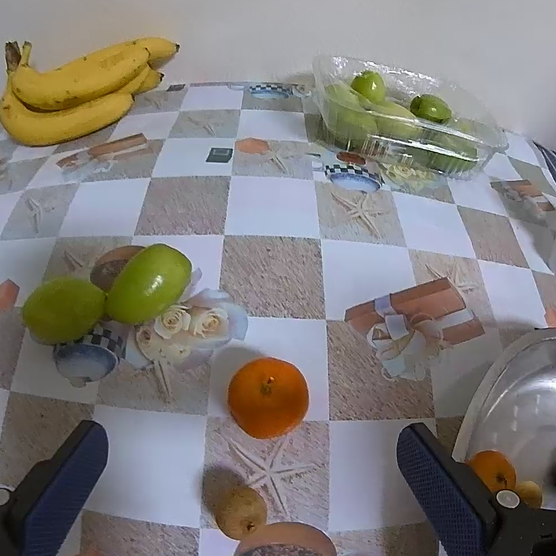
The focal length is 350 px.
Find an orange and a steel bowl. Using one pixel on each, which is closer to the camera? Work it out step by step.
Orange: pixel (266, 393), depth ≈ 15.3 cm
Steel bowl: pixel (542, 388), depth ≈ 17.8 cm
Depths: 15.3 < 17.8
Closer to the camera: orange
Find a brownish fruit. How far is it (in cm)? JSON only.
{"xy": [241, 511], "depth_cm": 13.8}
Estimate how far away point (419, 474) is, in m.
0.090
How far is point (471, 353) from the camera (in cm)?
19.5
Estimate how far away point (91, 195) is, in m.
0.254
